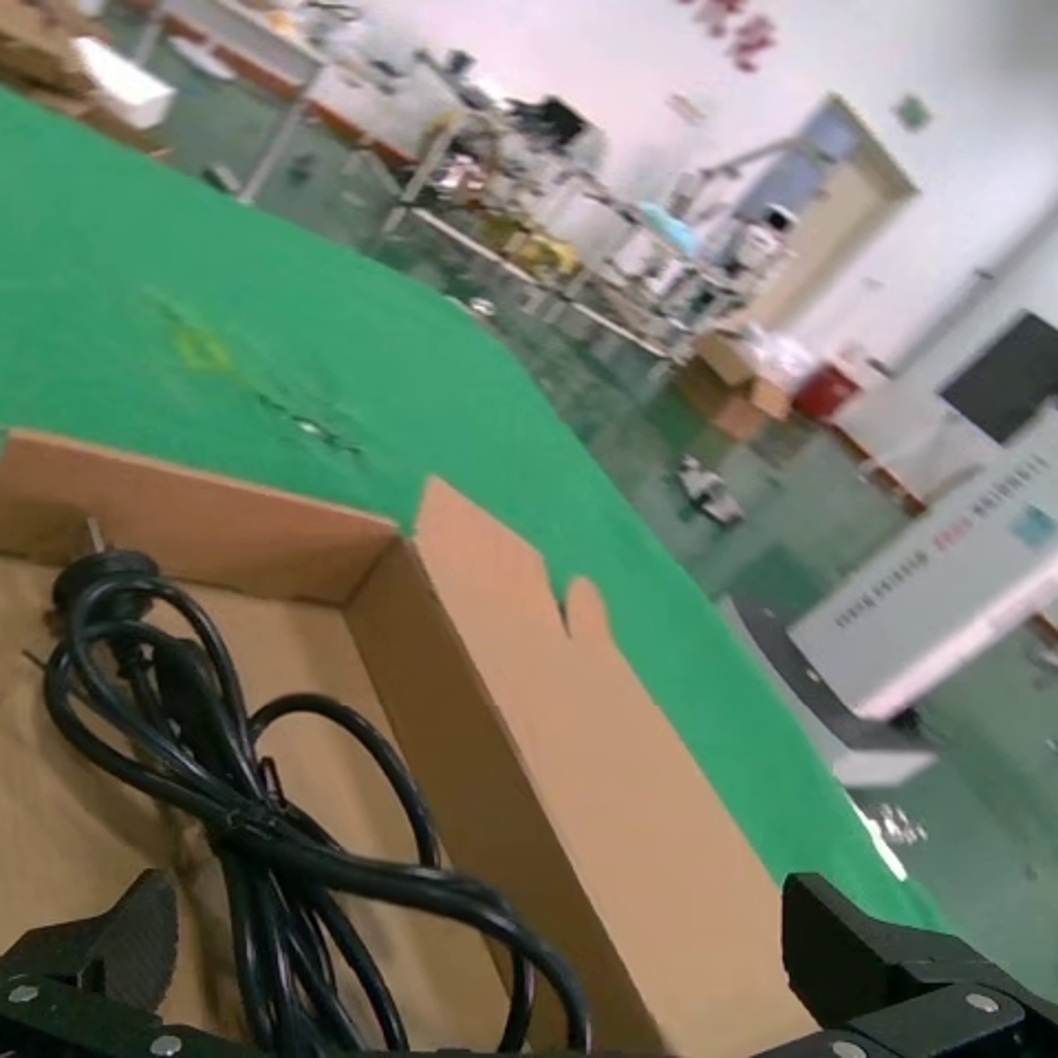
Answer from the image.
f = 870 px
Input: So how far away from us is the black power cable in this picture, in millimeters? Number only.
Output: 291
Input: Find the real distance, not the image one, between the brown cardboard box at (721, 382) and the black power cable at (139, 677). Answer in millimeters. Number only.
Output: 5641
